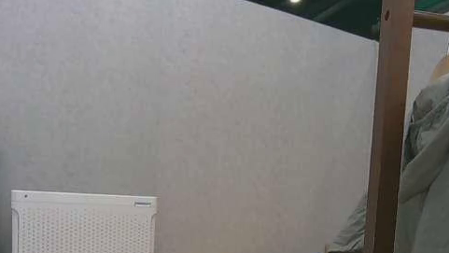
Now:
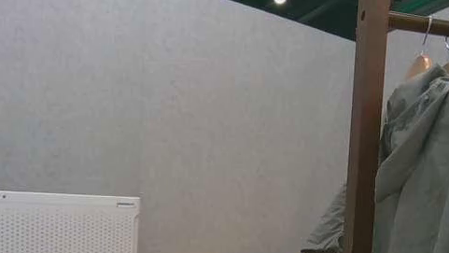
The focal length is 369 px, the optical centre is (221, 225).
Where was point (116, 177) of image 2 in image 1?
[133, 177]
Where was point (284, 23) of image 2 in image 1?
[299, 22]
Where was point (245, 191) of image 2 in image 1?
[261, 191]
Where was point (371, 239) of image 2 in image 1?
[394, 239]
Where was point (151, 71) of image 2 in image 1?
[168, 72]
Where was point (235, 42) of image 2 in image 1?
[251, 42]
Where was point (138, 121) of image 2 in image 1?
[155, 122]
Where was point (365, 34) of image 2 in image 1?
[389, 33]
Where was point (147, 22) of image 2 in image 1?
[164, 24]
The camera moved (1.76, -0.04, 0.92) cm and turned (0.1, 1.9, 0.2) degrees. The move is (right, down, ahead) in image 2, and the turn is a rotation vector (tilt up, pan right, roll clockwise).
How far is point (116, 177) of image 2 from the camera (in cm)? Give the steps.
Same point in image 1: (133, 177)
Lens distortion: small
Corrected for the turn = (133, 177) rotated by (-0.1, -1.9, -0.2) degrees = (120, 178)
Parallax in x = 120 - 116 = 4 px, too small to triangulate
Depth by eye ≈ 192.9 cm
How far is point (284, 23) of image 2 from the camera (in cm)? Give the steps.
Same point in image 1: (299, 22)
Lens distortion: small
Corrected for the turn = (299, 22) rotated by (-0.1, -1.9, -0.2) degrees = (286, 24)
Parallax in x = 286 - 284 = 2 px, too small to triangulate
Depth by eye ≈ 224.5 cm
